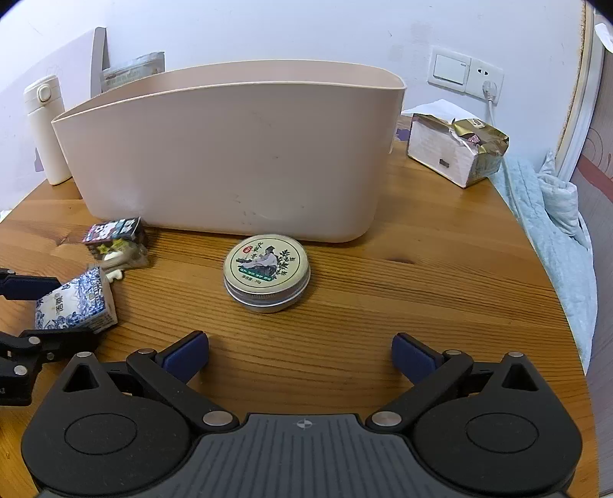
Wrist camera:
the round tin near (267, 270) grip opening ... 5.2 centimetres.
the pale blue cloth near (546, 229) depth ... 31.3 centimetres.
